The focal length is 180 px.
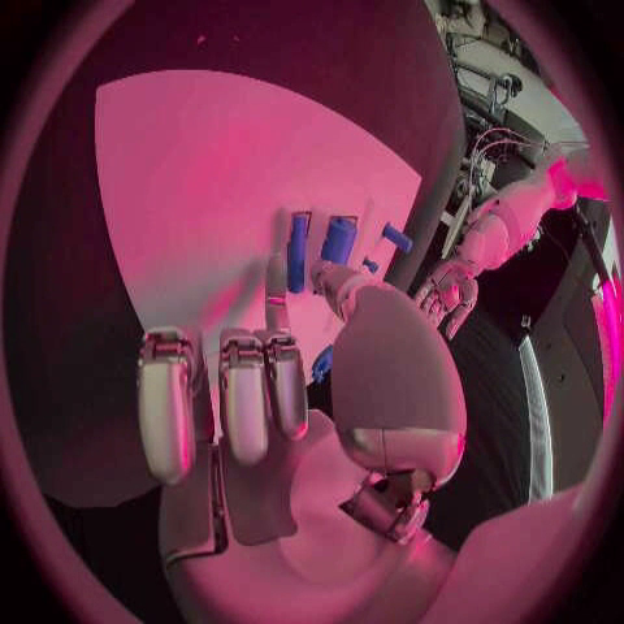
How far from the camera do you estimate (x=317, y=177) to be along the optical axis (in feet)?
0.425

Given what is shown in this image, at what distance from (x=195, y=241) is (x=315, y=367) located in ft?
0.882

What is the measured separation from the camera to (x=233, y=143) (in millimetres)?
78

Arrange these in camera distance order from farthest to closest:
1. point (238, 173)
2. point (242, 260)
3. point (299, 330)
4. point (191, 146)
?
1. point (299, 330)
2. point (242, 260)
3. point (238, 173)
4. point (191, 146)

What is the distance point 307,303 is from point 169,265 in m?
0.150

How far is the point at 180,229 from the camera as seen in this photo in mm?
83

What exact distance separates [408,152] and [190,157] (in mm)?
280

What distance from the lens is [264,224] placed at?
12.3cm

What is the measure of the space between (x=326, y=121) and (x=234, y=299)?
0.446ft

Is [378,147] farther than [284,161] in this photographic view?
Yes

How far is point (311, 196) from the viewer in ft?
0.447

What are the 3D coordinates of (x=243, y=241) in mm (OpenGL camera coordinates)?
(-46, 40, -119)

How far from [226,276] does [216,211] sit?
1.63 inches

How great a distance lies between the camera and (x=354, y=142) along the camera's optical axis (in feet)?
0.428

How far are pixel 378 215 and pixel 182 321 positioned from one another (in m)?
0.249

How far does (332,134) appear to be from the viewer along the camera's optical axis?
114 millimetres

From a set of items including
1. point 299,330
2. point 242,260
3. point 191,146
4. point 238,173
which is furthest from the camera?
point 299,330

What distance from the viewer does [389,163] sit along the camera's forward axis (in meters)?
0.180

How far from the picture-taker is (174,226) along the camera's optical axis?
8.0 cm

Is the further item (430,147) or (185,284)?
(430,147)

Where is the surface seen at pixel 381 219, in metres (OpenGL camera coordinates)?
(0.108, 0.108, -0.232)

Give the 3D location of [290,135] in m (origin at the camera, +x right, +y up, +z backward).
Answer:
(-0.012, 0.094, -0.096)

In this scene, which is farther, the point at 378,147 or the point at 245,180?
the point at 378,147
